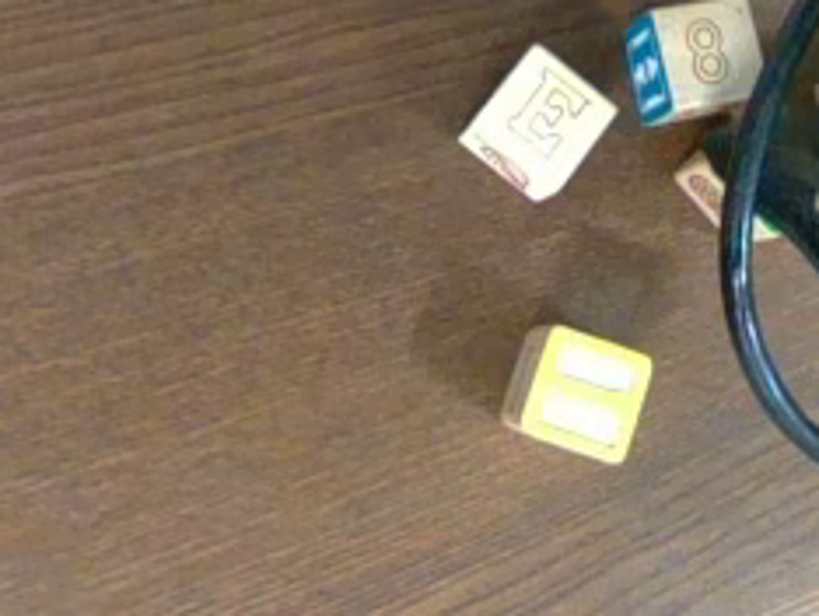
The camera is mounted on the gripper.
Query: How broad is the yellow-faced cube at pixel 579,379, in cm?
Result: 3.5
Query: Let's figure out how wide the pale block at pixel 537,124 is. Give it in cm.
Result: 3.0
